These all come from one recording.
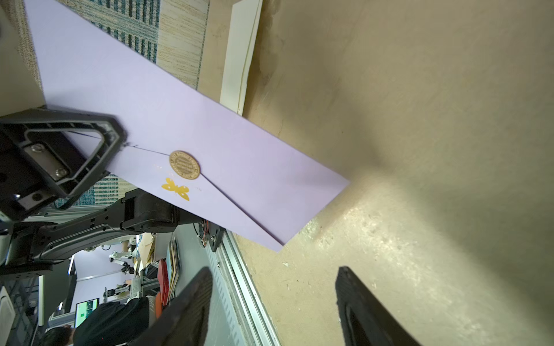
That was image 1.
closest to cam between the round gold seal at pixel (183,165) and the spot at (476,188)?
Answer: The spot at (476,188).
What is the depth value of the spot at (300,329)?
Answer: 8.1 inches.
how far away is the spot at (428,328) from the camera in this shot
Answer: 4.6 inches.
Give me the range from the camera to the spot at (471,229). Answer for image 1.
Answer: 4.1 inches.
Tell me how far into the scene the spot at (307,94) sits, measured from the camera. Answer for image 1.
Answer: 8.0 inches.
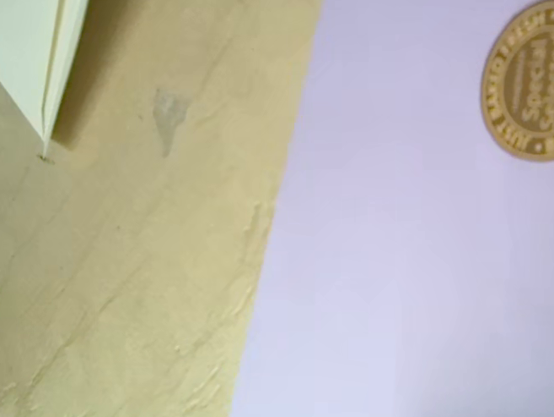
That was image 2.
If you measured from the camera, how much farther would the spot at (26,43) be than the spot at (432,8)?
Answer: 5.3 inches.
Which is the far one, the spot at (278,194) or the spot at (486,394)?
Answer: The spot at (278,194).
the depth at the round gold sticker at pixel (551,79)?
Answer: 3.5 inches.
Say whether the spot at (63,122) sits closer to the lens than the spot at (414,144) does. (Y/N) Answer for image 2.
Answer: N.
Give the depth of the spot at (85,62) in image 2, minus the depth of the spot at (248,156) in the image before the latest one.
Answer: 3.0 inches.
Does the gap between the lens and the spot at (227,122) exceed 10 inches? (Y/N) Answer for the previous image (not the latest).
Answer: N.
